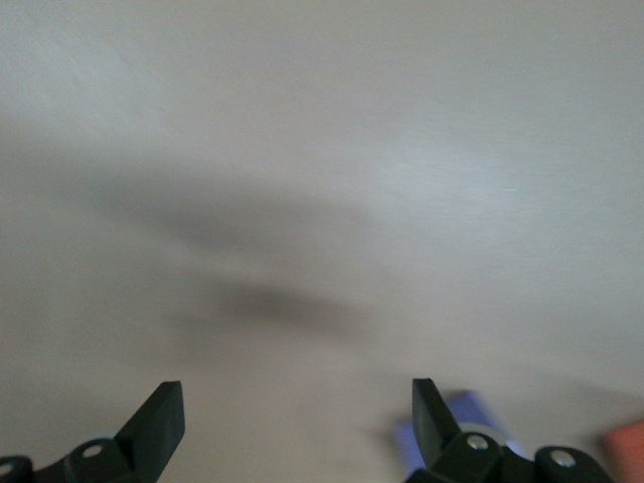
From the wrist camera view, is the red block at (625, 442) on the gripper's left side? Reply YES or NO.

NO

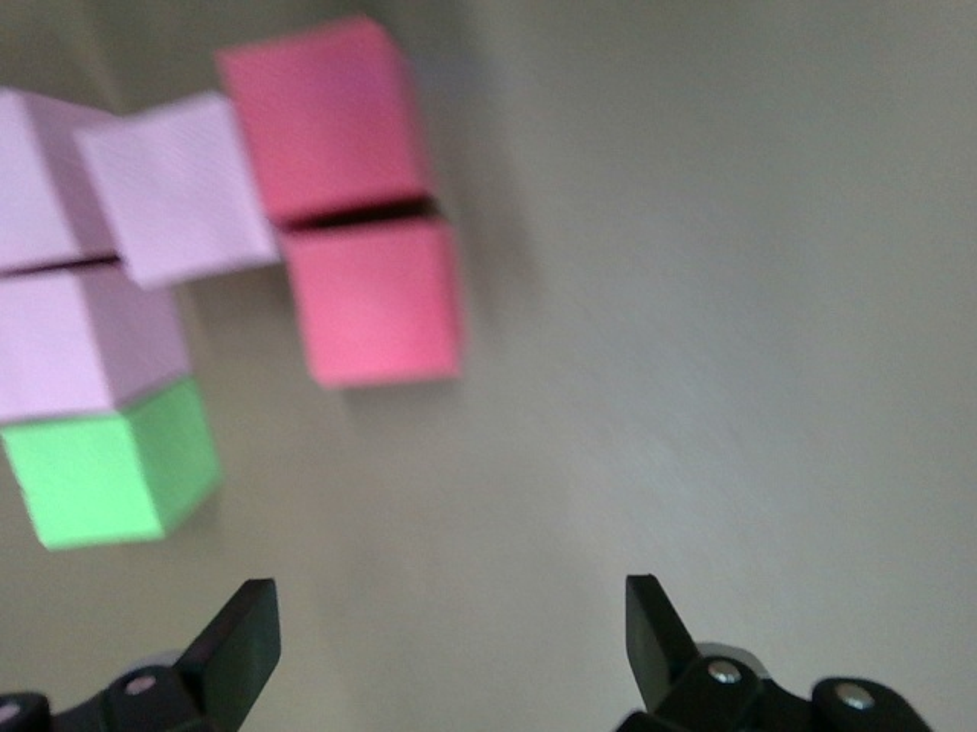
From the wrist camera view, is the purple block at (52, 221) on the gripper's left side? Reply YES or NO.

YES

